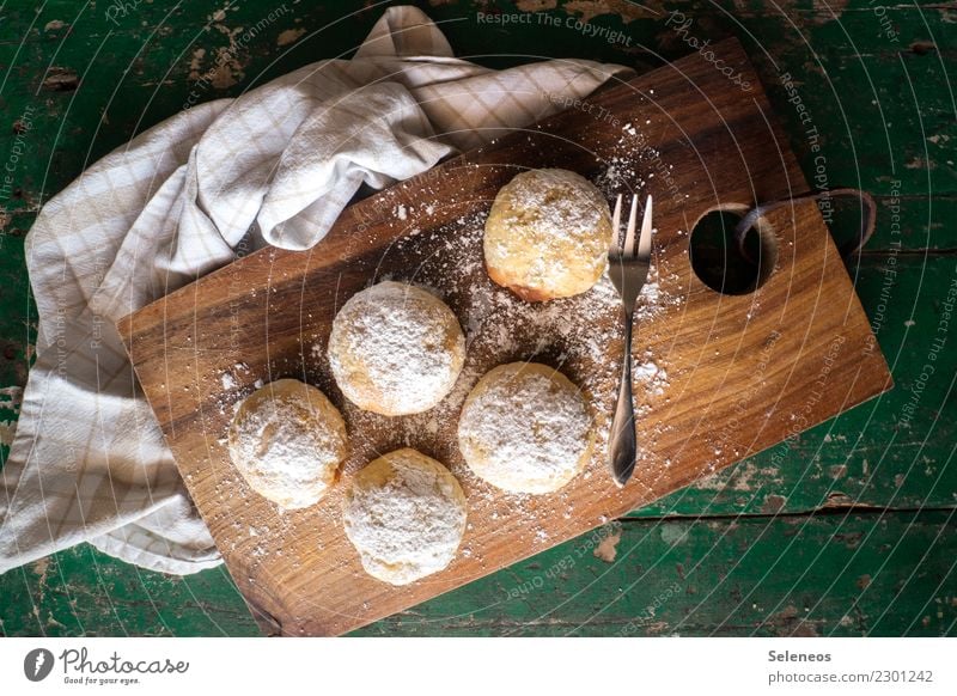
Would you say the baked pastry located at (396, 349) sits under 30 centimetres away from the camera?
no
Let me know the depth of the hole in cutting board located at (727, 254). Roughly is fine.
54 centimetres
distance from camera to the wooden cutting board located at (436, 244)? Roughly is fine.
52 centimetres
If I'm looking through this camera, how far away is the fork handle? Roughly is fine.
51 centimetres
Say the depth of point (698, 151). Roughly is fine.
51 centimetres
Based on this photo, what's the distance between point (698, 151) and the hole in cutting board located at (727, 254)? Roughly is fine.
6 centimetres
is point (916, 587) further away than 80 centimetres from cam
no
